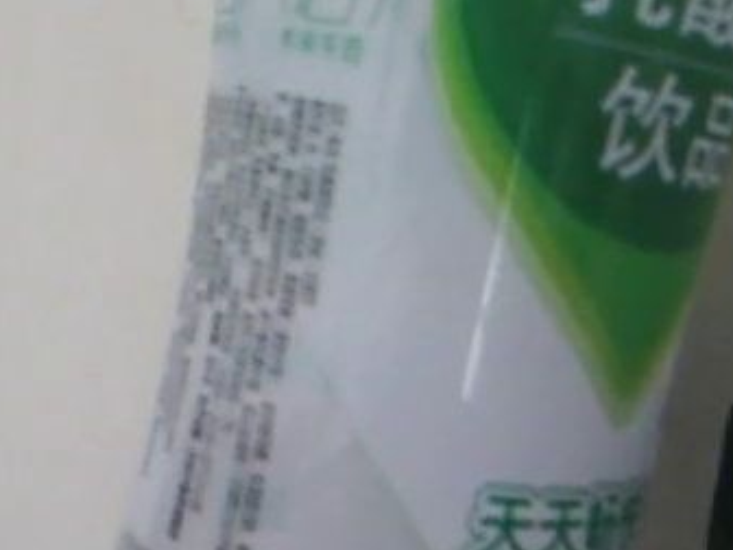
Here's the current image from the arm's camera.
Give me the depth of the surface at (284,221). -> I'd estimate 0.099 m.
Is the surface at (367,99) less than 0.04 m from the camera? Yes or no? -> no
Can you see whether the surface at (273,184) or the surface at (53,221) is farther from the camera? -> I think the surface at (53,221).
